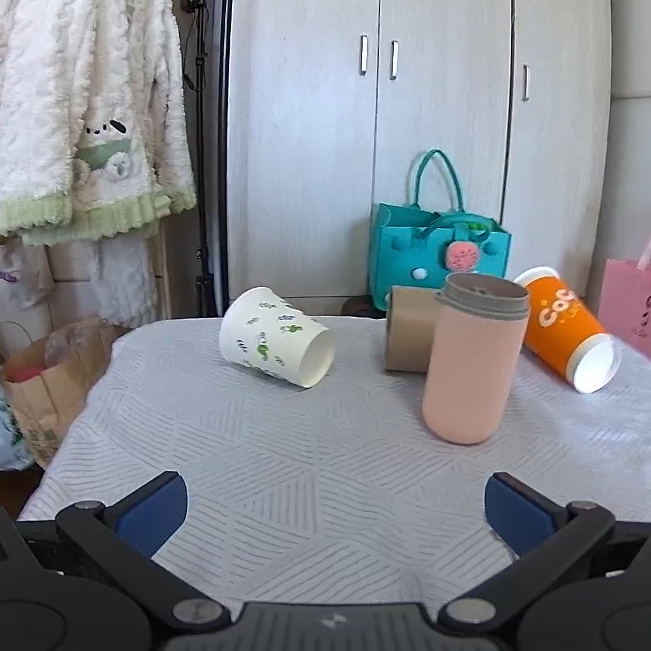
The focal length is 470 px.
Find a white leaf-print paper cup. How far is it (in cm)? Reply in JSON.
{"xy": [264, 335], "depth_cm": 36.9}
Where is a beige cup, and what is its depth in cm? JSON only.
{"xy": [482, 313], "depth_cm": 27.4}
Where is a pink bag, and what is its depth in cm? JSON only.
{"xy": [649, 304], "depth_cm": 90.3}
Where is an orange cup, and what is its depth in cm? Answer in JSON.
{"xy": [566, 335], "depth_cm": 40.3}
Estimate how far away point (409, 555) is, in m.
0.232
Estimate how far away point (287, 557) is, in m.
0.229
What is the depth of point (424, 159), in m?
0.958
